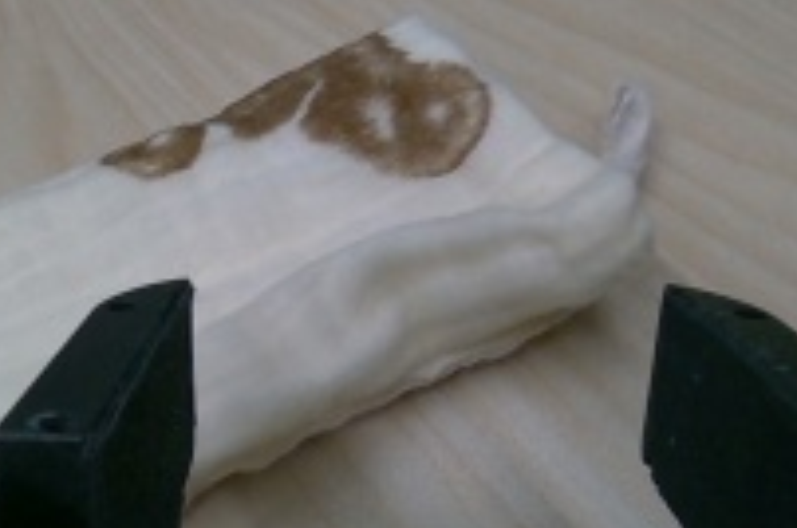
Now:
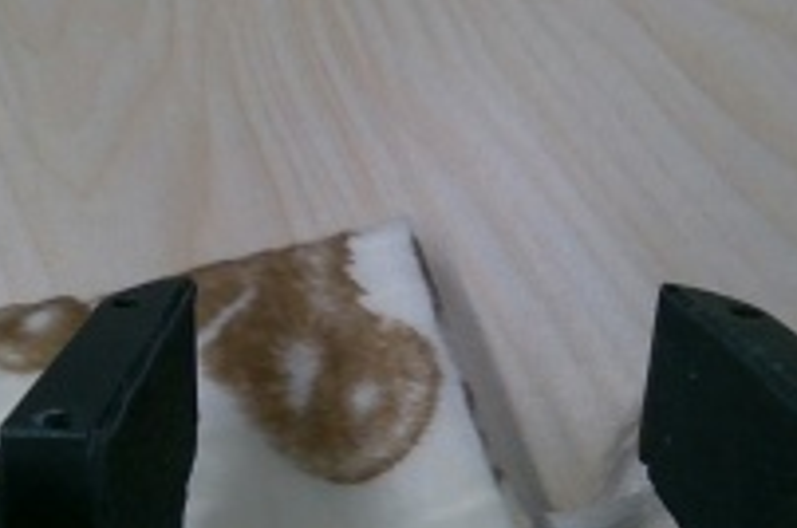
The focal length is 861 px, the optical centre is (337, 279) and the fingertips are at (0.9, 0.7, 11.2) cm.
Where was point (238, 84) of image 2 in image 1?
[70, 37]
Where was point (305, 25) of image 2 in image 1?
out of view
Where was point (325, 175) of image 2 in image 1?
[160, 82]
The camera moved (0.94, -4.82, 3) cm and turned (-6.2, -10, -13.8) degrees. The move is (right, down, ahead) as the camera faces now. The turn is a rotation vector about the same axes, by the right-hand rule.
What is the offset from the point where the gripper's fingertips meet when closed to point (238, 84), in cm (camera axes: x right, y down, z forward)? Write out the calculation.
Match in image 1: (70, 37)
Lens distortion: small
With the camera's turn undone = (70, 37) rotated by (6.2, 10, 13.8) degrees = (295, -97)
Shift in y = -97 - 84 = -181 px
Pixels from centre = -97 - 279 = -376 px
Depth = (focal length * move down - pixels from centre * move ahead) / shift = (861 * (-4.82) - (-376) * 3) / (-181) = (-4150.02 - (-1128)) / (-181) = -3022.02 / (-181) = 16.7 cm
Right of the camera = (x - centre x) * depth / focal length = (238 - 337) * 16.7 / 861 = -1.9 cm
Down from the camera = (y - centre y) * depth / focal length = (84 - 279) * 16.7 / 861 = -3.8 cm
From the fingertips = (right, down, depth) - fingertips = (-1.9, -3.8, 16.7) - (0.9, 0.7, 11.2) = (-2.8, -4.5, 5.5) cm
Would closing now pinch that exact spot? no
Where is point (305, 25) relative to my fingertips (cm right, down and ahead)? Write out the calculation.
Match in image 1: out of view, so can't triangulate
Estimated depth ~ 17.1 cm
Right of the camera = (x - centre x) * depth / focal length = (305 - 337) * 17.1 / 861 = -0.6 cm
Down from the camera = (y - centre y) * depth / focal length = (25 - 279) * 17.1 / 861 = -5.0 cm
From the fingertips = (right, down, depth) - fingertips = (-0.6, -5.0, 17.1) - (0.9, 0.7, 11.2) = (-1.5, -5.7, 5.9) cm
Would closing now pinch that exact spot? no
